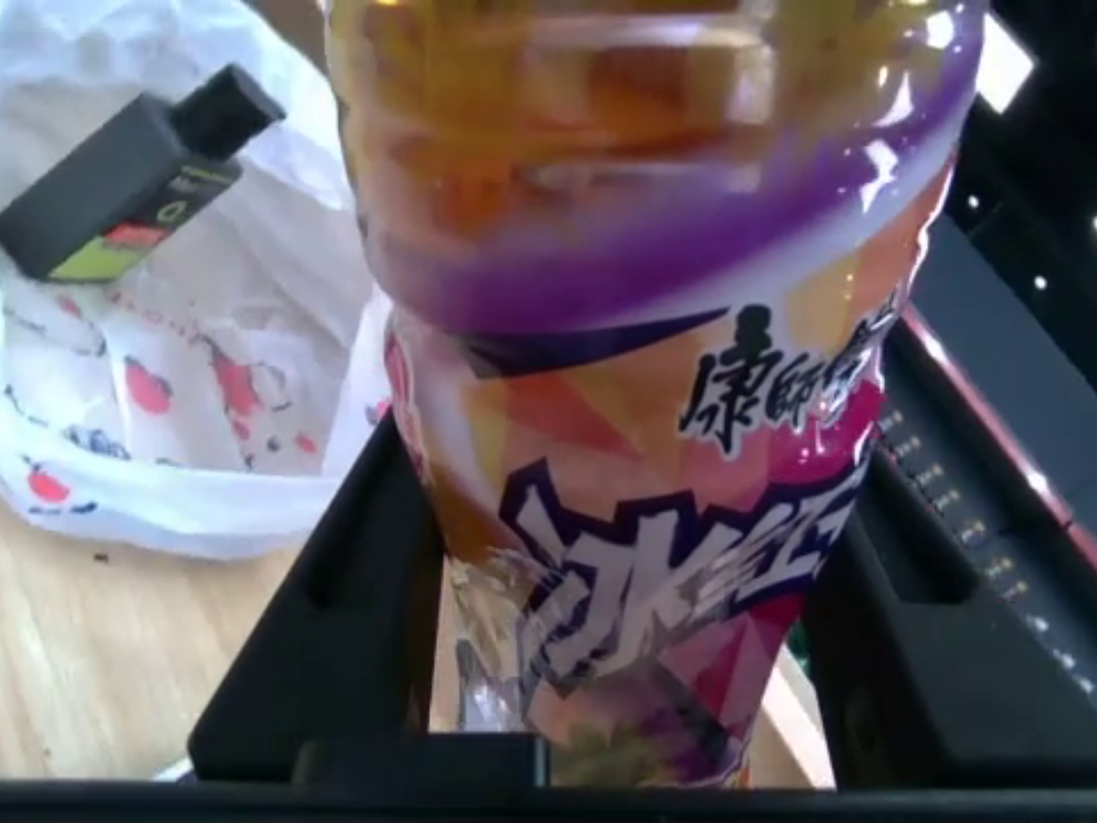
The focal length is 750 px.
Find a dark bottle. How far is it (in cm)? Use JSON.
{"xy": [151, 168], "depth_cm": 31.3}
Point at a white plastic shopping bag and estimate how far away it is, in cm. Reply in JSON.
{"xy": [156, 401], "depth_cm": 33.8}
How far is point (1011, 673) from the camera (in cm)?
7.3
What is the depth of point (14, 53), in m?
0.317
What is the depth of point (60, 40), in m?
0.327
